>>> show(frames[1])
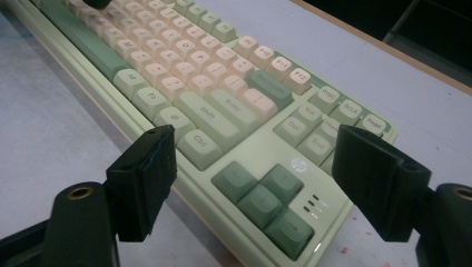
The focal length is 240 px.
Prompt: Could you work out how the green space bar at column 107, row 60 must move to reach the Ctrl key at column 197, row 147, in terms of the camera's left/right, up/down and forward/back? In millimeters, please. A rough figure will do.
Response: Right by 70 millimeters, down by 60 millimeters and back by 34 millimeters

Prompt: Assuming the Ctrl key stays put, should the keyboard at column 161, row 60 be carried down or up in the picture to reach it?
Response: Down

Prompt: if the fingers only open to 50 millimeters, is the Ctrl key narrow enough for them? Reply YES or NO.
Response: YES

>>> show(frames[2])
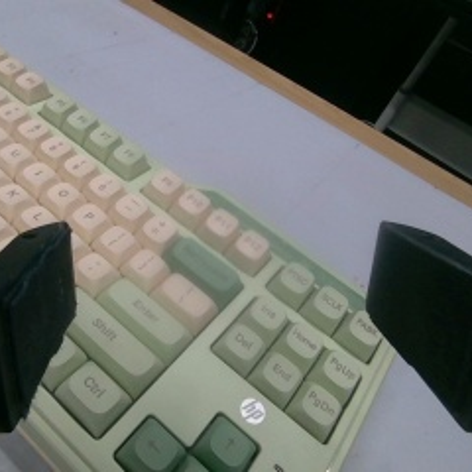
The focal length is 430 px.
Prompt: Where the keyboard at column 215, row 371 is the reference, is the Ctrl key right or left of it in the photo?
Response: Left

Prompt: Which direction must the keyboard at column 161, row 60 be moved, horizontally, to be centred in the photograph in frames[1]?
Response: Right

